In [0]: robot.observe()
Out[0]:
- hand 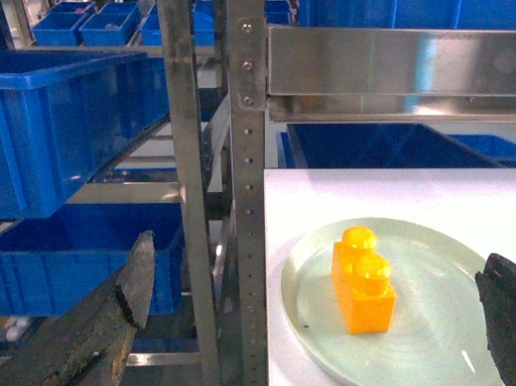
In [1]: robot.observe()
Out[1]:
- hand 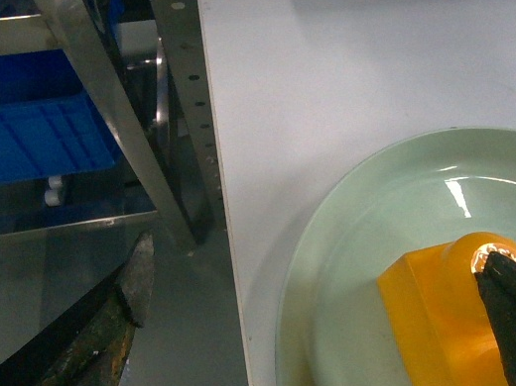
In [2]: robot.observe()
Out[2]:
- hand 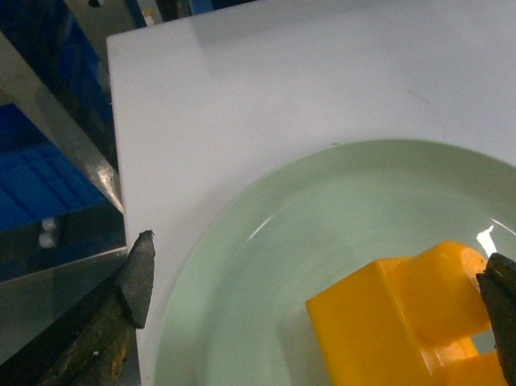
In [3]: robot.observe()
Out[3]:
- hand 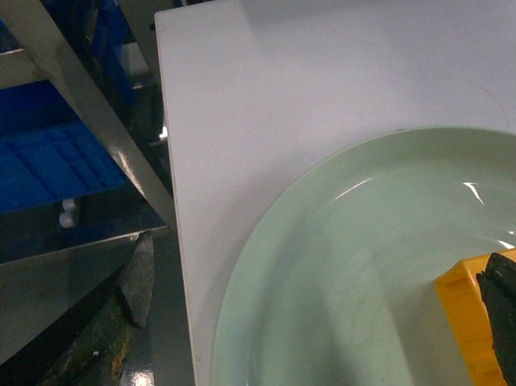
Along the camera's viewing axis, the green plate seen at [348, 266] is 6.3 inches out.
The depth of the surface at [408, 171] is 6.7 inches.
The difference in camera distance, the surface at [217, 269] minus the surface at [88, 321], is 3.5 inches.
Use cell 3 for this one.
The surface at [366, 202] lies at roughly 6.7 inches from the camera.
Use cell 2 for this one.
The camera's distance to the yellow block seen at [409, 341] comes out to 4.3 inches.
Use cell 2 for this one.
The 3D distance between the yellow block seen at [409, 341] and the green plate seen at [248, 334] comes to 2.7 inches.
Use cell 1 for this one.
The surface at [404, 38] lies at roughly 8.7 inches from the camera.
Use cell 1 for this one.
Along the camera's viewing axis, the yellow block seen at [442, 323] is 4.4 inches out.
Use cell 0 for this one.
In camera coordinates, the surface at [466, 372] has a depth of 10.3 inches.
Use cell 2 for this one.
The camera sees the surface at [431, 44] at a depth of 8.8 inches.
